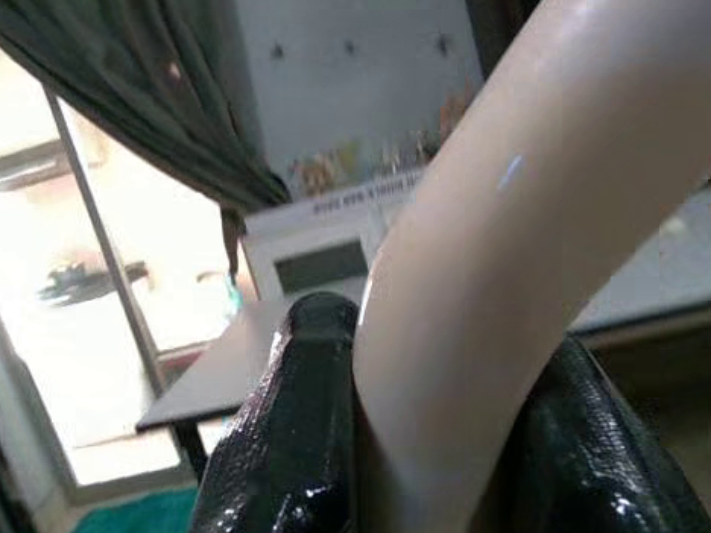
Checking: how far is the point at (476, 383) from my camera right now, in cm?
That's 6.1 cm.

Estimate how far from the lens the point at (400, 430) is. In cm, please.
Maybe 6.5 cm.

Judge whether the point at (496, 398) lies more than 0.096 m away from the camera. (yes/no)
No.

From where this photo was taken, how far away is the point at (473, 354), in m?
Around 0.061 m.

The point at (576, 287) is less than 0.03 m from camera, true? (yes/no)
No.

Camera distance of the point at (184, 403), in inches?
The depth is 36.4 in.

